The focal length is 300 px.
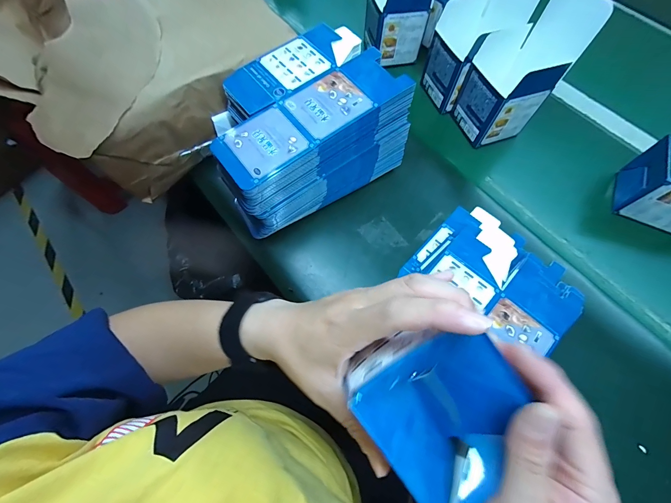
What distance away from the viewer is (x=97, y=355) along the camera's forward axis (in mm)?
238

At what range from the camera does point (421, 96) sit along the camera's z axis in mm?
515

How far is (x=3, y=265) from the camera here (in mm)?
1078

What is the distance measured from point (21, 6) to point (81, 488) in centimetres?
79.0

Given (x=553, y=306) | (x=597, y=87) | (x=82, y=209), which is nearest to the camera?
(x=553, y=306)

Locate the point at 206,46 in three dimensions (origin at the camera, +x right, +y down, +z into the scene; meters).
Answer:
(-0.173, -0.276, 0.406)

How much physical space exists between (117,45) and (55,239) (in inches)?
45.75

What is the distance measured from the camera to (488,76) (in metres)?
0.405

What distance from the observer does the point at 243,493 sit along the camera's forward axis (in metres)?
0.189

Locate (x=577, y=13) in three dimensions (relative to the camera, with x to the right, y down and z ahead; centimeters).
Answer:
(31.5, -31.0, 39.2)

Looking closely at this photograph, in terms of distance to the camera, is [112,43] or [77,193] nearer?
[112,43]

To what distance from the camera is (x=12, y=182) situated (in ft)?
4.358

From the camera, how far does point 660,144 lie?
0.401 meters

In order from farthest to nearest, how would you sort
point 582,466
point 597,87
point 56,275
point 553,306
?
point 56,275
point 597,87
point 553,306
point 582,466

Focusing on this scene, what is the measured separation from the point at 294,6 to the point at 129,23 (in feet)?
1.599

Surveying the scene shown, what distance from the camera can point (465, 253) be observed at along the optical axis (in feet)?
1.245

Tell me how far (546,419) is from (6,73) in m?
0.866

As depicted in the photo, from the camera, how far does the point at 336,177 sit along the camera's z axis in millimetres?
392

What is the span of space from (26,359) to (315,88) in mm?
361

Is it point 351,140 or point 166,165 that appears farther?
point 166,165

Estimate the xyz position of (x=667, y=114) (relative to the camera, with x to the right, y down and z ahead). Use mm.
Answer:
(547, -226, 497)

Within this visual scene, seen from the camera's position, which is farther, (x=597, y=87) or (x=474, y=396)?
(x=597, y=87)

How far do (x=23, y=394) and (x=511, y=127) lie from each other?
0.594 meters
